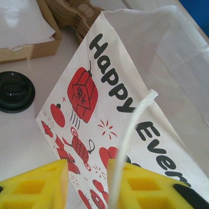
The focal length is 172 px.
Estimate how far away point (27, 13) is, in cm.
39.1
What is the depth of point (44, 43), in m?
0.354
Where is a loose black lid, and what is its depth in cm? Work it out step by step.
Position in the image: (10, 91)
Edges: (10, 71), (10, 113)
Apparent span = 113 − 71 = 42 px
True span ≈ 8.4 cm
Distance = focal length × true span ÷ apparent span = 172 × 8.4 ÷ 42 = 34.4 cm
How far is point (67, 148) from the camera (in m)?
0.265
